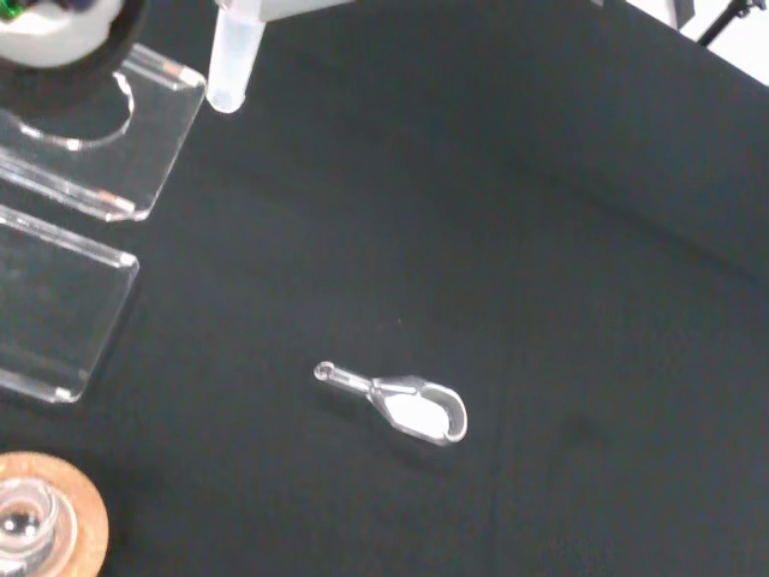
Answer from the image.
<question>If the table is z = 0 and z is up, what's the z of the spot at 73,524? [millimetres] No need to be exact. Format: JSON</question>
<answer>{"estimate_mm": 35}</answer>
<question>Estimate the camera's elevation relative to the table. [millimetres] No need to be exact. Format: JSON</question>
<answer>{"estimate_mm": 407}</answer>
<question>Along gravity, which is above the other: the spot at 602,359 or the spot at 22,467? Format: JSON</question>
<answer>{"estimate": "spot at 22,467"}</answer>
